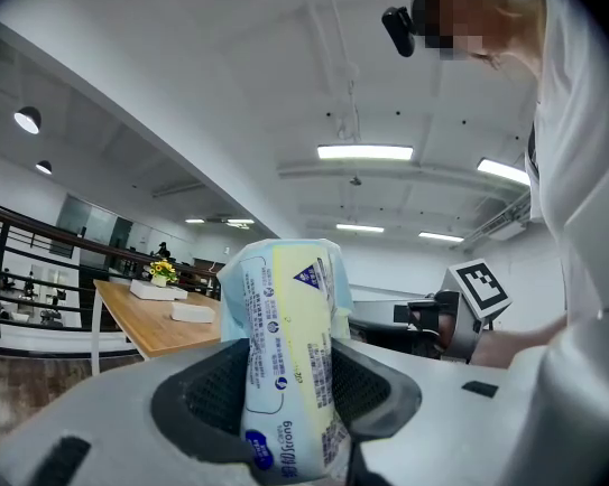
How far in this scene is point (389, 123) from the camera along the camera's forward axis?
7.557ft

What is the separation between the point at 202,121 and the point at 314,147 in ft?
6.71

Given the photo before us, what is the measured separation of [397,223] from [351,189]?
1692 millimetres

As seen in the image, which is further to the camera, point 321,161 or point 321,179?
point 321,179

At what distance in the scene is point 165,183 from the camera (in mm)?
4536

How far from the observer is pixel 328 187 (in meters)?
4.06

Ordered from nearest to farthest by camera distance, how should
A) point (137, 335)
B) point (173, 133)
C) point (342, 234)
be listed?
1. point (137, 335)
2. point (173, 133)
3. point (342, 234)

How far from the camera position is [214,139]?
74.81 inches

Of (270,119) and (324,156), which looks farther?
(270,119)

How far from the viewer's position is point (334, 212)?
16.346 feet

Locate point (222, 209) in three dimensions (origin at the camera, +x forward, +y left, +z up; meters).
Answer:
(6.076, 3.136, 1.332)

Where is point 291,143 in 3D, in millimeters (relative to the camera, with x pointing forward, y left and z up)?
(3074, 227, 1936)

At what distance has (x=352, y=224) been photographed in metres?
4.46

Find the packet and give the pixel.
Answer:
[293,347]

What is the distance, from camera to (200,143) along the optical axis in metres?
1.69

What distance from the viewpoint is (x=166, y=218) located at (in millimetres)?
5456

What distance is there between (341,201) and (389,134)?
7.046 feet

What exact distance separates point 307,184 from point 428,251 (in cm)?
441.4
